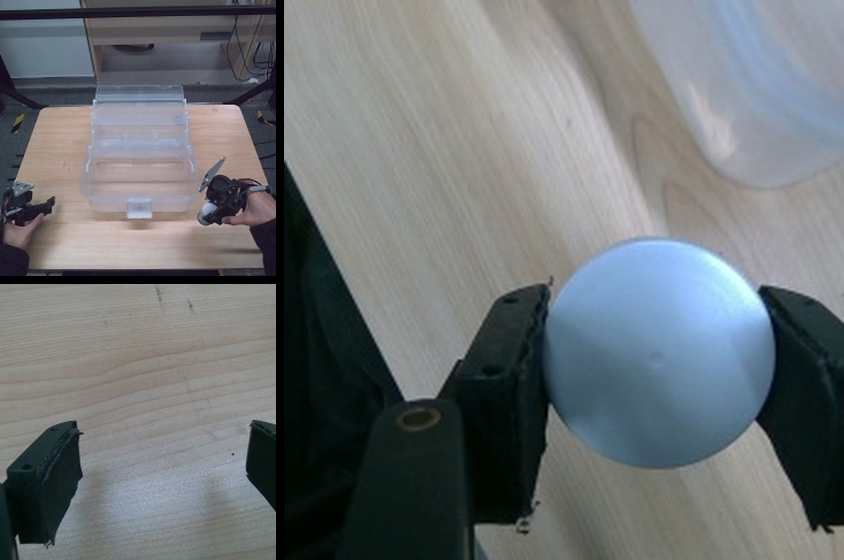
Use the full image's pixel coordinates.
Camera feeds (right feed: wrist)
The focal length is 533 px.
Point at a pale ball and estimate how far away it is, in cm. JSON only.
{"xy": [659, 353], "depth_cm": 8.6}
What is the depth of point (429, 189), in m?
0.210
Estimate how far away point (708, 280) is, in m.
0.087
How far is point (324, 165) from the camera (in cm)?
21.2
